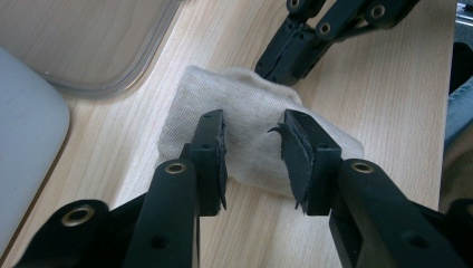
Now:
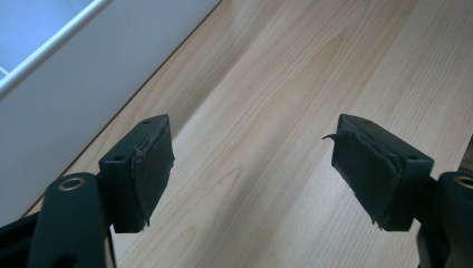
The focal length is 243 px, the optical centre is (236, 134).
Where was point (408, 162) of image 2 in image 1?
on the gripper
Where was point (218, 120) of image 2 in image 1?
out of view
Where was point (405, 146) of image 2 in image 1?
on the gripper
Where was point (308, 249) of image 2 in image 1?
out of view
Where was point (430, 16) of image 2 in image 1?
[343, 75]
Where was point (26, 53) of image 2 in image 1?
out of view
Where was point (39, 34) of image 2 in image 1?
out of view
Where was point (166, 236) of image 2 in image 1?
out of view
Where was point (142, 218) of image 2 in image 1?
on the gripper
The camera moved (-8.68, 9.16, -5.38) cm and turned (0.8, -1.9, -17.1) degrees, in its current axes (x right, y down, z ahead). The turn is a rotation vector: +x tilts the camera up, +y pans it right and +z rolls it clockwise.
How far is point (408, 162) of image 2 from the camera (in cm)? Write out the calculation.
Same point in image 1: it moves with the camera, so can't triangulate
Depth ≈ 6.6 cm
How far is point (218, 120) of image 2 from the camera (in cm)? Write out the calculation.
Same point in image 1: out of view, so can't triangulate
Depth ≈ 17.7 cm
